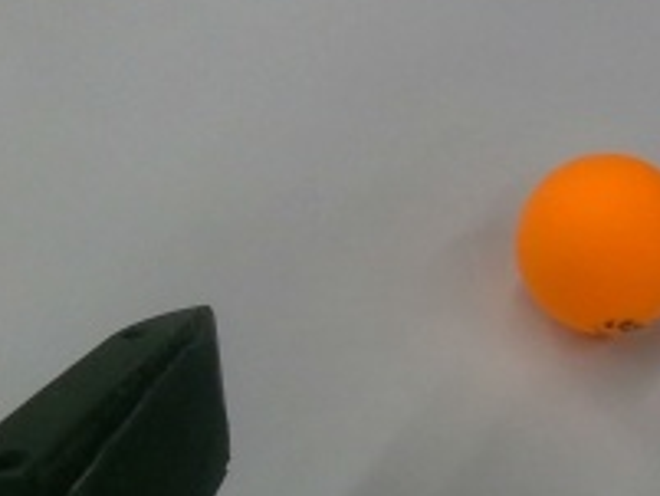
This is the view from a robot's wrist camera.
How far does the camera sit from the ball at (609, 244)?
I'd say 134 millimetres.
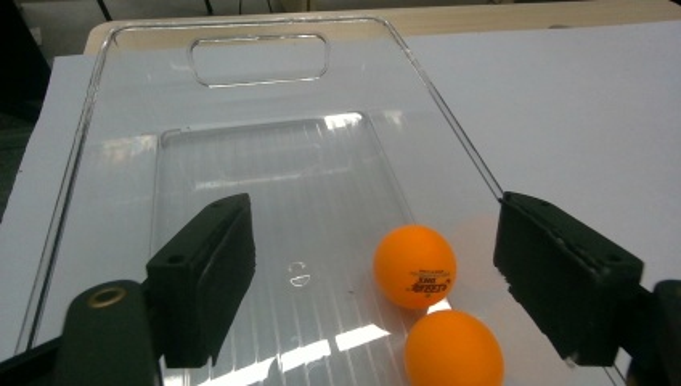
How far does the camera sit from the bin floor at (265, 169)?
I'd say 230 millimetres.
